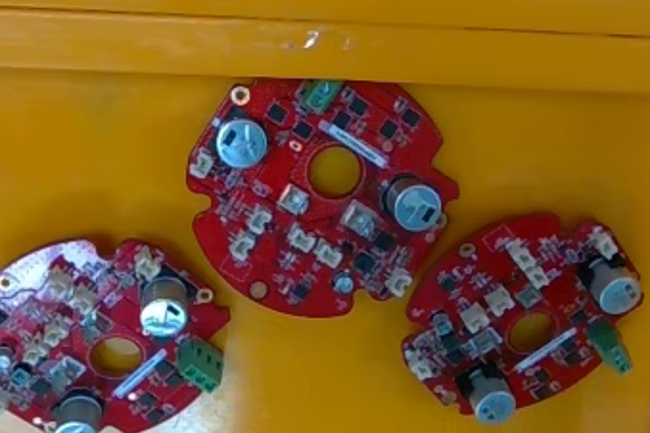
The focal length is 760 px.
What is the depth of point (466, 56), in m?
0.20
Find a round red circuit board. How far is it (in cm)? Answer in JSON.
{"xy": [472, 315], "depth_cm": 27.8}
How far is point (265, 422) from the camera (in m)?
0.30
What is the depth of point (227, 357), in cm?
29.4
